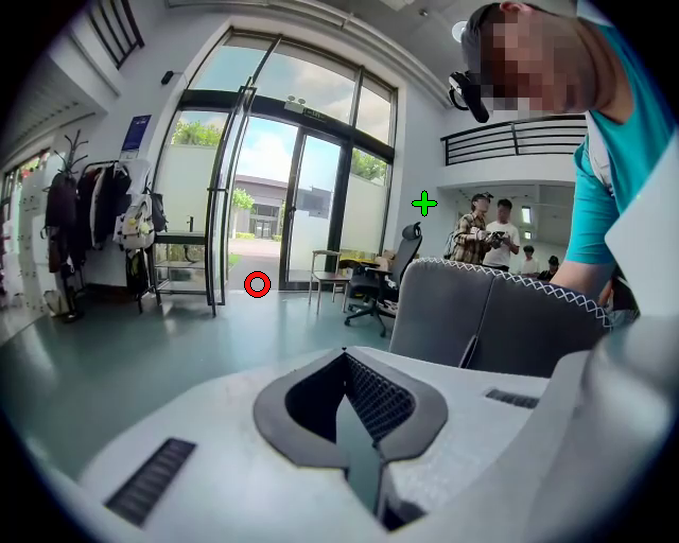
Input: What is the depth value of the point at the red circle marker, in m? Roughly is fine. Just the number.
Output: 2.1
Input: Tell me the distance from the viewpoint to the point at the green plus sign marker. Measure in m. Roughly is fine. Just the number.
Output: 2.7
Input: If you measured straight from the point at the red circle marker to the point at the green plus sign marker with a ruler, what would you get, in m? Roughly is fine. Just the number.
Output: 3.2
